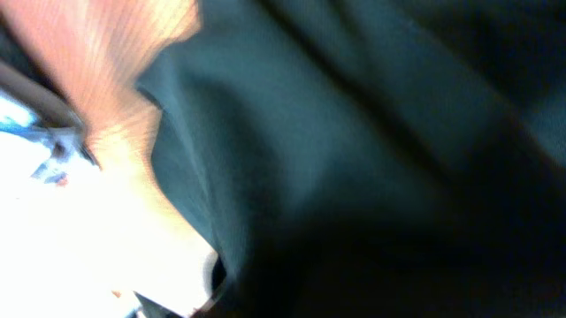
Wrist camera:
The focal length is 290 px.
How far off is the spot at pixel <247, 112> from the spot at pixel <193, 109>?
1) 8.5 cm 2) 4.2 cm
2
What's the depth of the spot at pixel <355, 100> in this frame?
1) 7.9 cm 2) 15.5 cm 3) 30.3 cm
2
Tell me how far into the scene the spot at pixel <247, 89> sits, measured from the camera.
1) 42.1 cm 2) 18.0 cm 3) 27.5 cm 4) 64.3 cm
2
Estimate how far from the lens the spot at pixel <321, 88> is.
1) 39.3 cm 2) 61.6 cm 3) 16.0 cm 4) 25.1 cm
3
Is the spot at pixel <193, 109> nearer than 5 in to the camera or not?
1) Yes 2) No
2
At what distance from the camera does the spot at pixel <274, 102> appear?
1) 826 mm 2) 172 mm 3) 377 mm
2
